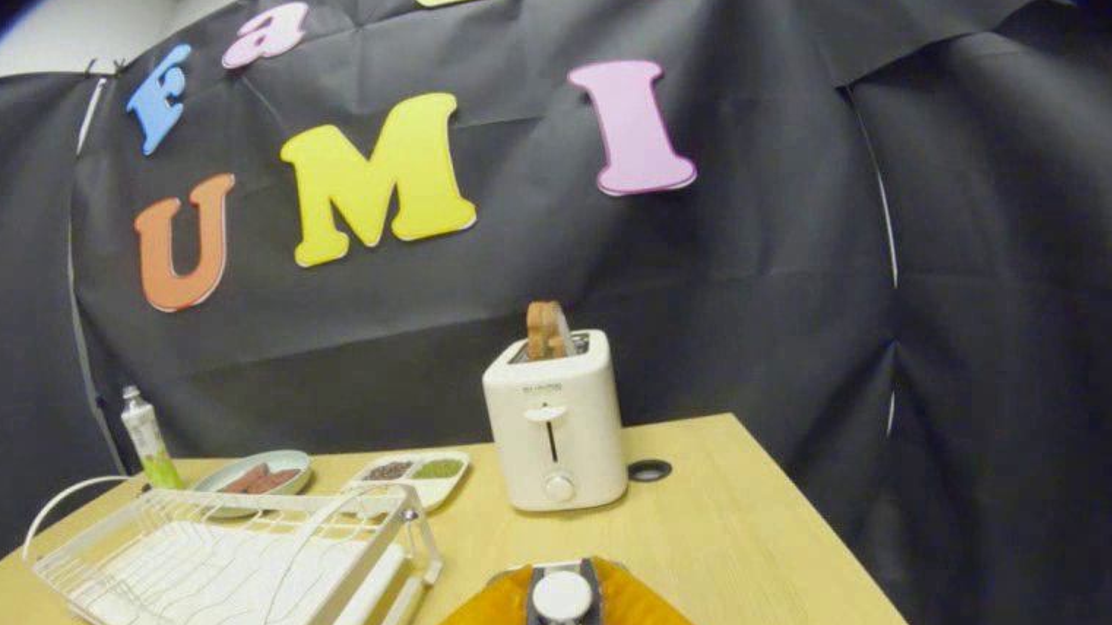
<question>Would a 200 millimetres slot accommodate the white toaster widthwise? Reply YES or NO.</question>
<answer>YES.</answer>
